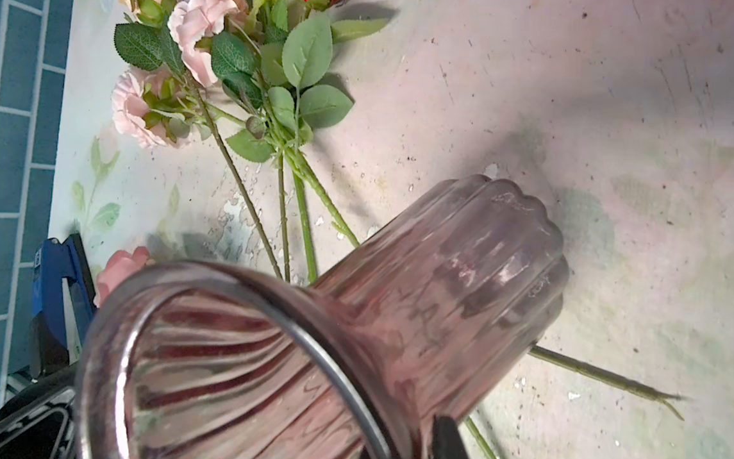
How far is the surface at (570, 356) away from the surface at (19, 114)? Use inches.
Around 27.4 in.
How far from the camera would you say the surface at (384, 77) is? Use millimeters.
Around 324 mm.
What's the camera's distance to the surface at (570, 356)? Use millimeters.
Around 259 mm.
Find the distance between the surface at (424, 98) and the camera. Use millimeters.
Around 307 mm.
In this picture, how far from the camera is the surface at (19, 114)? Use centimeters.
Around 59.7 cm.
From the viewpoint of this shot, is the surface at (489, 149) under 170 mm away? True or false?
False.
